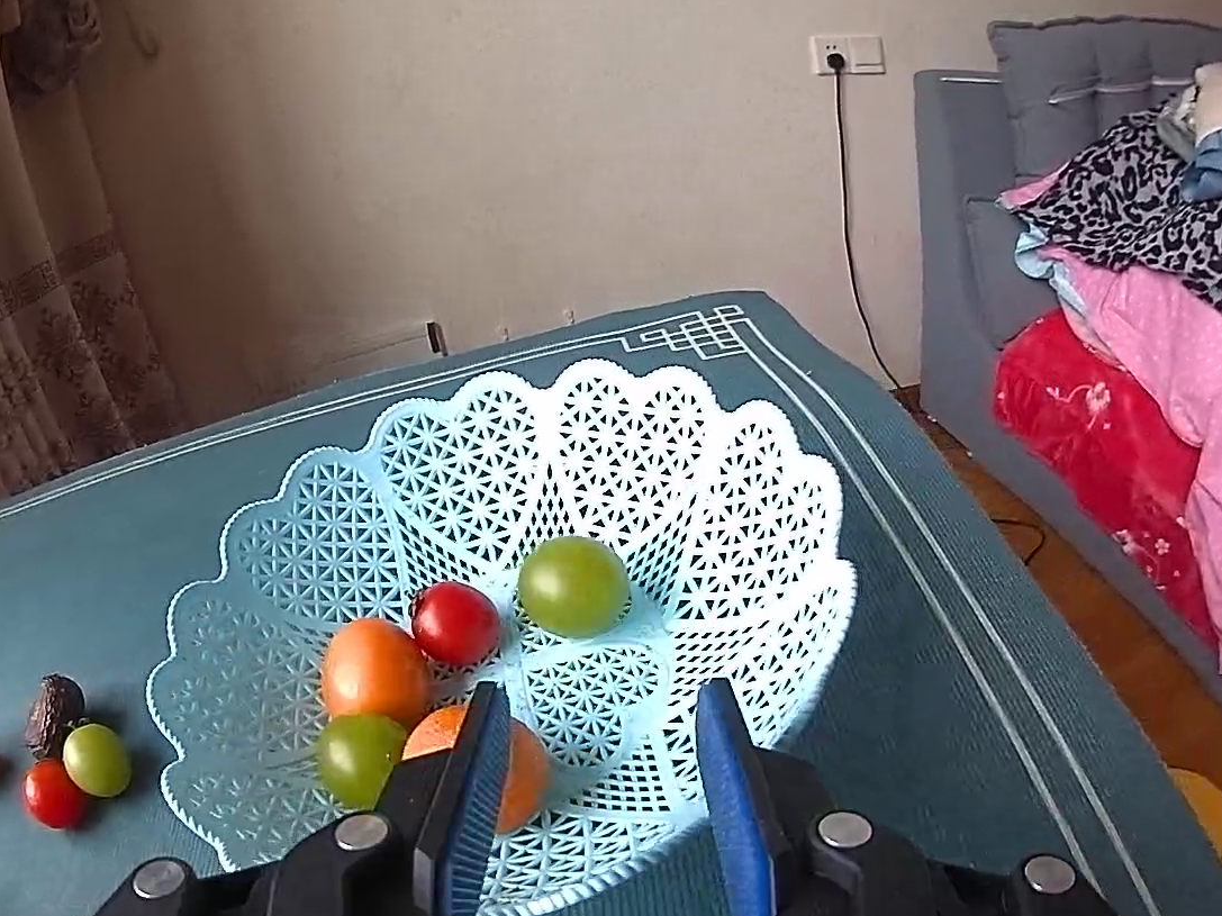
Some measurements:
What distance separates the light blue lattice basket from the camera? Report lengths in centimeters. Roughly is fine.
About 22 cm.
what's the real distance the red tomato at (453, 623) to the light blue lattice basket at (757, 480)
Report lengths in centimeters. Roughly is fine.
approx 11 cm
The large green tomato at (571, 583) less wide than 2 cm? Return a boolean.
false
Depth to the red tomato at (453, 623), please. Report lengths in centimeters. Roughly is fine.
22 cm.
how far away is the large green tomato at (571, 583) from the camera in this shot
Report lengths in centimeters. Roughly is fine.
Around 22 cm.
